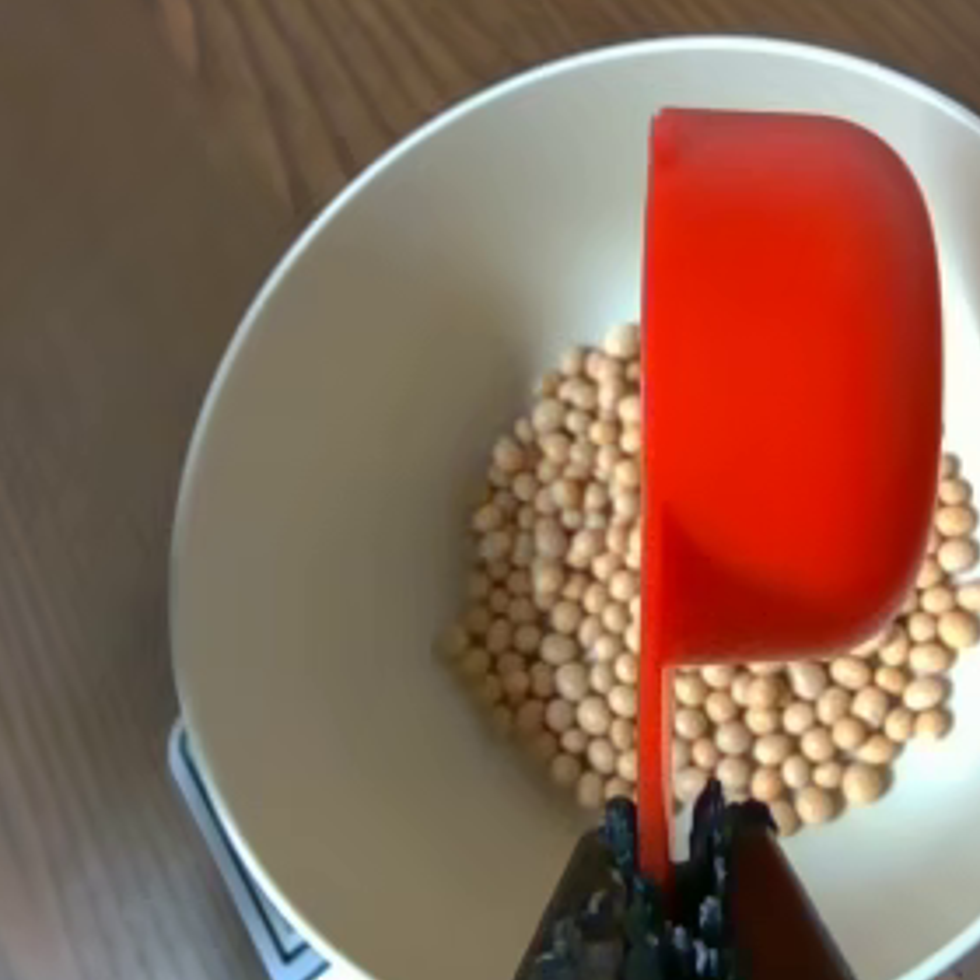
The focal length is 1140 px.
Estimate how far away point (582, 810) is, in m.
0.230
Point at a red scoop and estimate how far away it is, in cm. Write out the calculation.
Position in the image: (789, 306)
Edge pixels: (644, 495), (931, 497)
Size in pixels = sqrt((931 - 644)^2 + (497 - 495)^2) = 287 px
Physical size ≈ 2.8 cm
Distance = focal length * physical size / size in pixels = 1140 * 2.8 / 287 = 11.1 cm
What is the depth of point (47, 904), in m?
0.321
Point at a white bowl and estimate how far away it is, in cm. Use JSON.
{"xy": [463, 267], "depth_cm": 23.3}
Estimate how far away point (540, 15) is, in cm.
34.3
